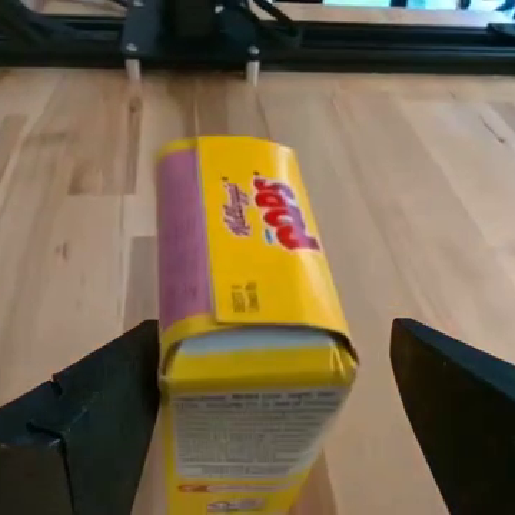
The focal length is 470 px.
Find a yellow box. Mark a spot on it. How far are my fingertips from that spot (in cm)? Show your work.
Where the fingertips would meet: at (284, 337), depth ≈ 10.9 cm
Yellow box: at (256, 351), depth ≈ 8.7 cm
Ahead = object depth - fingertip depth = 8.7 - 10.9 = -2.2 cm
Right of the fingertips ≈ -0.7 cm
Down from the fingertips ≈ -0.1 cm
Straight-line distance = √(ahead² + right² + down²) = √((-2.2)² + (-0.7)² + (-0.1)²) = 2.3 cm
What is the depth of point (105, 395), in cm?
7.2
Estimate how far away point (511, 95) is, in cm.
44.0
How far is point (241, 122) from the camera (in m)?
0.374
